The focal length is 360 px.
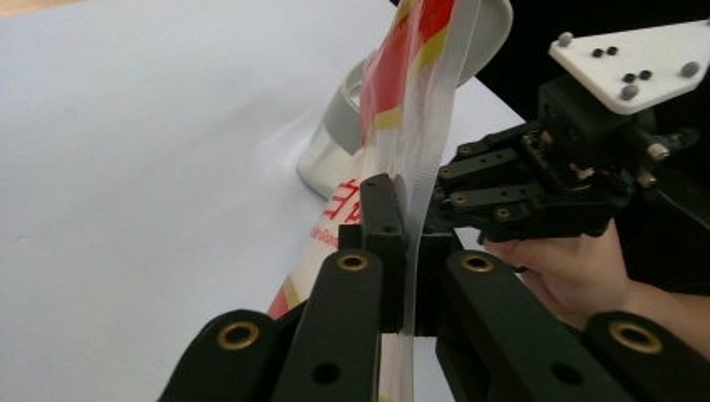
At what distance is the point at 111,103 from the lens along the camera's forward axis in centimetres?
27.7

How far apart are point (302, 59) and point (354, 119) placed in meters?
0.191

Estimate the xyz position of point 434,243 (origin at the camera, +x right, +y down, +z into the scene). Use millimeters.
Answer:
(18, 10, 82)

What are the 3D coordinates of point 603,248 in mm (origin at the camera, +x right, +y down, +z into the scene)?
(146, 28, 212)

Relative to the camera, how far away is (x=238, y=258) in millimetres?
262

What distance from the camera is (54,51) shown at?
0.277 m

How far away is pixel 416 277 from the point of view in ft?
0.266

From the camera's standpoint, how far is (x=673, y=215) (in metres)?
0.415

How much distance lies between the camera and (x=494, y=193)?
7.51 inches

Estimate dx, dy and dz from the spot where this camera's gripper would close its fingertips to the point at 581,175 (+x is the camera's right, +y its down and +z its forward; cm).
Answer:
(10.5, -1.5, 7.1)

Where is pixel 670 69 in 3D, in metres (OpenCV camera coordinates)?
(0.131, -0.055, 0.150)

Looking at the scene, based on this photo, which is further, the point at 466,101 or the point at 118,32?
the point at 466,101

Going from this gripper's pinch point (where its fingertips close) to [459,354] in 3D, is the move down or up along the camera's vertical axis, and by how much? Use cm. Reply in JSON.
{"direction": "down", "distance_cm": 2.8}

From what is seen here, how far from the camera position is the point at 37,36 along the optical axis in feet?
0.910

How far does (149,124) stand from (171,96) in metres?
0.035

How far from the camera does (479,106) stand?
494mm

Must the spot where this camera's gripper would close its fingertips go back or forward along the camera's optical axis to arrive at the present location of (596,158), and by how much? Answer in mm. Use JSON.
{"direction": "forward", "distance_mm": 57}

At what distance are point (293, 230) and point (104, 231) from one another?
12.7 centimetres

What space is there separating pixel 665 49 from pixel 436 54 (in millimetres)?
145

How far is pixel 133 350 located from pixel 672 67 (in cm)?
30.3

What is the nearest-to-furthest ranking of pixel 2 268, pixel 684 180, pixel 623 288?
pixel 2 268 < pixel 623 288 < pixel 684 180

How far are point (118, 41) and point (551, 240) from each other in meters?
0.365

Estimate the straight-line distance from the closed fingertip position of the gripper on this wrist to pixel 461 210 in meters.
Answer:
0.089

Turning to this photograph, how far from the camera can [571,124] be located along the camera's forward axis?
17.0 centimetres

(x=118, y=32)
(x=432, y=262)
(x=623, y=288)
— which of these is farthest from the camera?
(x=118, y=32)

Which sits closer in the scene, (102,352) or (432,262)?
(432,262)
